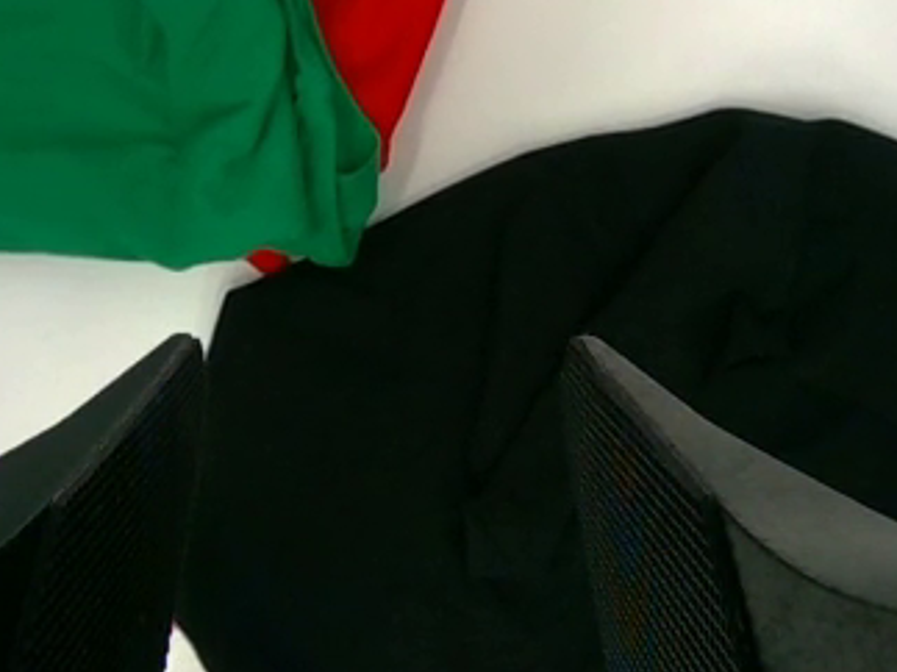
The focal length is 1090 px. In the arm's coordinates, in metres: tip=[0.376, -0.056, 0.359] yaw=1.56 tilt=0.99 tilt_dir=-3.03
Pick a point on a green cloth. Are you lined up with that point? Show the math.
Green cloth: pixel (120, 90)
Going straight down, the gripper lands at: (524, 353)
Gap right in the picture: about -0.174 m
Gap up in the picture: about 0.116 m
Picture right, in the arm's axes = (cos(yaw), sin(yaw)) = (cos(1.56), sin(1.56)) = (0.011, 1.000)
Picture up, in the arm's axes = (-sin(yaw), cos(yaw)) = (-1.000, 0.011)
Move = gap right * picture right + gap up * picture up = -0.174 * (0.011, 1.000) + 0.116 * (-1.000, 0.011) = (-0.118, -0.173) m
New position = tip + move = (0.376, -0.056) + (-0.118, -0.173) = (0.258, -0.229) m
Length of the move = sqrt((-0.118)^2 + (-0.173)^2) = 0.209 m
Lined up (within 0.02 m)? 0.209 >= 0.02, so no
